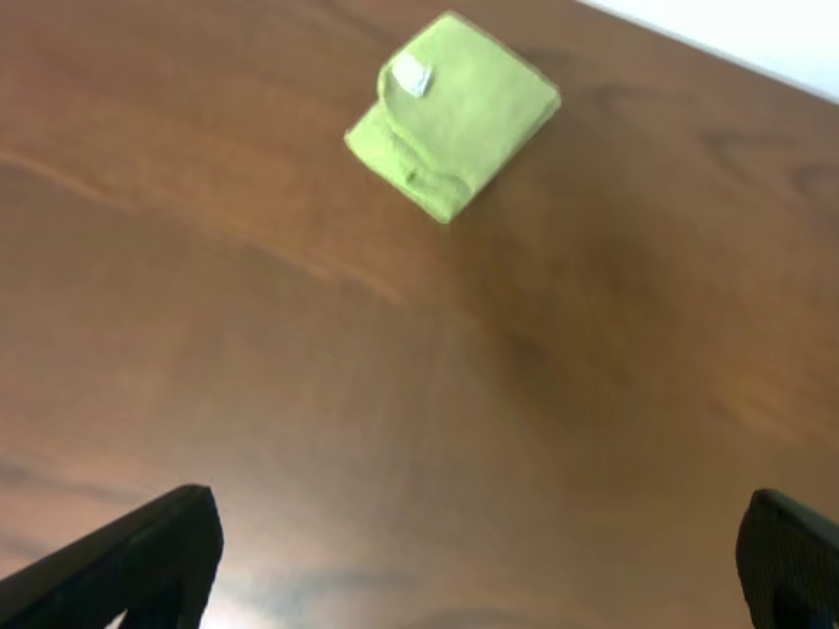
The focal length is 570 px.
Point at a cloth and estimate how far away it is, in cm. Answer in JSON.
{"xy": [467, 102], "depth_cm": 45.5}
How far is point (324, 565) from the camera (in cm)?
37.8
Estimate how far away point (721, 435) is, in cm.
44.8
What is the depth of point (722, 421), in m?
0.451
